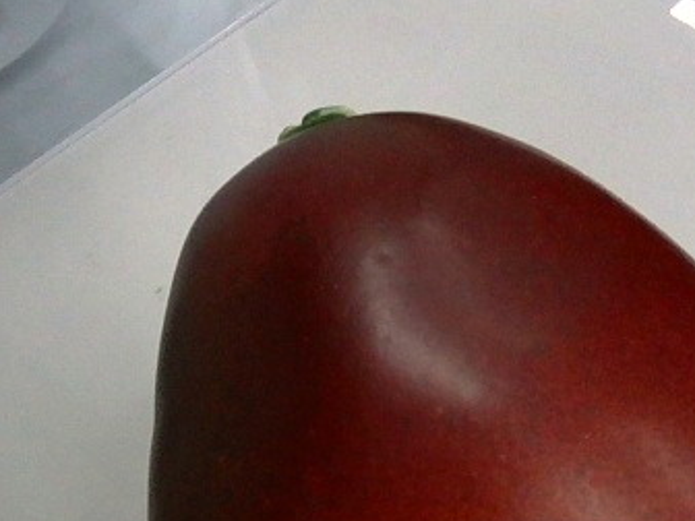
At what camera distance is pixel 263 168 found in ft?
0.288

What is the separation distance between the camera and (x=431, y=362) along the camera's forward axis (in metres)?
0.064

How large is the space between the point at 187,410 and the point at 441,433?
0.081 ft

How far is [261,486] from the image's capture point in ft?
0.212

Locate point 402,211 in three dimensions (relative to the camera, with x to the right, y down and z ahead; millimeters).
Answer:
(5, -4, 75)

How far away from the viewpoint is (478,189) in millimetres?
77

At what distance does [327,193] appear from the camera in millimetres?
78

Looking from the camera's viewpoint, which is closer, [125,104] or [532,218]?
[532,218]

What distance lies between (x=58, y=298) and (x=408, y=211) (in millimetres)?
155

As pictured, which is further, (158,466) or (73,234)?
(73,234)

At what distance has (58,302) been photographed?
8.22 inches

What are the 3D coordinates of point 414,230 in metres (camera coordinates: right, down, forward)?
(0.006, -0.003, 0.073)

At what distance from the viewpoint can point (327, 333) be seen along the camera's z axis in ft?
0.222

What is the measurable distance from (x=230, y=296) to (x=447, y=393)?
0.078 feet

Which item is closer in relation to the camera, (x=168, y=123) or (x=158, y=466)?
(x=158, y=466)

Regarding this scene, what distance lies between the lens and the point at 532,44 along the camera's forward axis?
0.227 metres

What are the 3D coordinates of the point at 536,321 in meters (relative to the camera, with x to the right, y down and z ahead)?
(0.015, 0.005, 0.067)

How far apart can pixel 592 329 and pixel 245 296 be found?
0.030 meters

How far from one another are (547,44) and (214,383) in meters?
0.180

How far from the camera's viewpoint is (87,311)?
20.7 cm

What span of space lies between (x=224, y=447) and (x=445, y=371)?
20mm
